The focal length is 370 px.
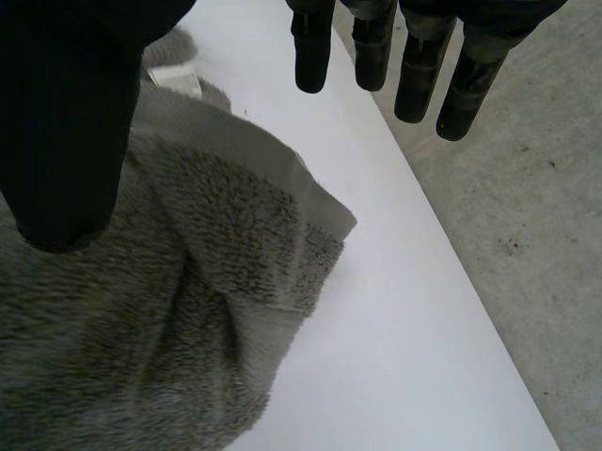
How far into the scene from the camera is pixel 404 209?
480 millimetres

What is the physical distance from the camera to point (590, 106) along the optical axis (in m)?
0.47

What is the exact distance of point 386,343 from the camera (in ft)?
0.94

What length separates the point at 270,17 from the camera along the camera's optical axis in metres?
0.47

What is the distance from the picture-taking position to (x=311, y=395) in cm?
20.7

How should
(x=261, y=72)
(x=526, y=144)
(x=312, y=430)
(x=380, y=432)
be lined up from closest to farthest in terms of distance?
(x=312, y=430) → (x=380, y=432) → (x=261, y=72) → (x=526, y=144)

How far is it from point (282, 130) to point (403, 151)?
35.1cm

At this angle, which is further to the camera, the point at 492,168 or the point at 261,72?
the point at 492,168

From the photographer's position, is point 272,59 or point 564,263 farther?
point 564,263

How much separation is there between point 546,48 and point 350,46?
1.096ft

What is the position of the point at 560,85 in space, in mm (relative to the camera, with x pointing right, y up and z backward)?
(352, 184, -492)

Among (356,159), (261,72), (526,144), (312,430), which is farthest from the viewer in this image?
(526,144)

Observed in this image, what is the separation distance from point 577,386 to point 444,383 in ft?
0.87

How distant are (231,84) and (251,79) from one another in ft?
0.12

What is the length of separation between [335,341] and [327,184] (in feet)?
0.51

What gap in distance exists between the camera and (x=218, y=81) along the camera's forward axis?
302 mm

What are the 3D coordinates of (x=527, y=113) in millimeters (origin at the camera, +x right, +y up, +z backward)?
(321, 153, -514)

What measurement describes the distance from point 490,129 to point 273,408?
1.708 feet

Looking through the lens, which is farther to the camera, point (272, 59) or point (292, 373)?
point (272, 59)

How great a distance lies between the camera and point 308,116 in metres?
0.40

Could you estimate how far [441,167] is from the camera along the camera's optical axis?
0.59 metres

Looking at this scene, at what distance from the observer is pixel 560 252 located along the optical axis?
18.85 inches

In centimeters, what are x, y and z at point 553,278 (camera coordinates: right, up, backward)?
(33.5, -7.4, -48.1)
